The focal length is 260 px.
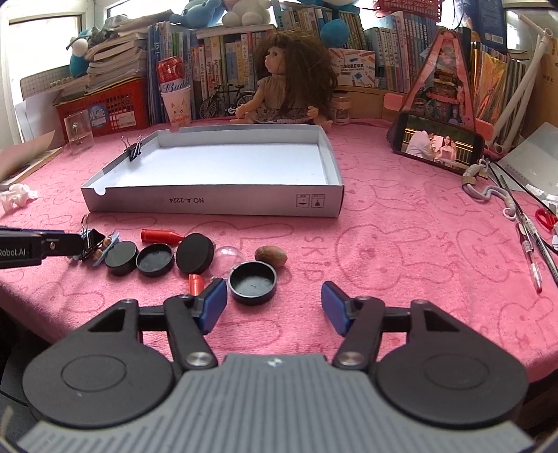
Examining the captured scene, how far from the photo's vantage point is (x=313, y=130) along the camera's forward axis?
1.373ft

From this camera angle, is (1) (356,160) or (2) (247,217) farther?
(1) (356,160)

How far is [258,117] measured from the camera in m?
0.545

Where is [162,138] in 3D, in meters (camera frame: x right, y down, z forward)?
(-0.212, -0.155, 0.436)

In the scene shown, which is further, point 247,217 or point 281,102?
point 281,102

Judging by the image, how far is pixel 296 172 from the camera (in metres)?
0.334

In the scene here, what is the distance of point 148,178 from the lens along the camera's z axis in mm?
330

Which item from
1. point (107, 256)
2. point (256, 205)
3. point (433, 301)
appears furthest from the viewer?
point (256, 205)

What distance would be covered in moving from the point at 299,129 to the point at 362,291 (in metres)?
0.322

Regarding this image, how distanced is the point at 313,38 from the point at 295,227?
42.7cm

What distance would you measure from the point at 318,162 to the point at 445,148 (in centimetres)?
22.9

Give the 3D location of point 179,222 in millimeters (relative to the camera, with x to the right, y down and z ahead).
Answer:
(-96, 0, 248)

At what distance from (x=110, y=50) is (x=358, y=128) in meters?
0.700

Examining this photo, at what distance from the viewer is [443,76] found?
33.3 cm

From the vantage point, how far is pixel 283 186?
234 millimetres

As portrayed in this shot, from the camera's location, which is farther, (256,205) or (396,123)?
(396,123)

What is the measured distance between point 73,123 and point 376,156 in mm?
685

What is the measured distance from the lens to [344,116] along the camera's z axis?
0.548m

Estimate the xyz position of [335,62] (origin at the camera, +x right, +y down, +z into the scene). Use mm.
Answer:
(144, -384, 529)

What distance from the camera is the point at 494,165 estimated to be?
0.380 metres

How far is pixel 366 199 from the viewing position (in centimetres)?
28.2

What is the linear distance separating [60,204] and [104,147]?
289 millimetres

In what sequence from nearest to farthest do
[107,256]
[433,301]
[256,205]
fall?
1. [433,301]
2. [107,256]
3. [256,205]
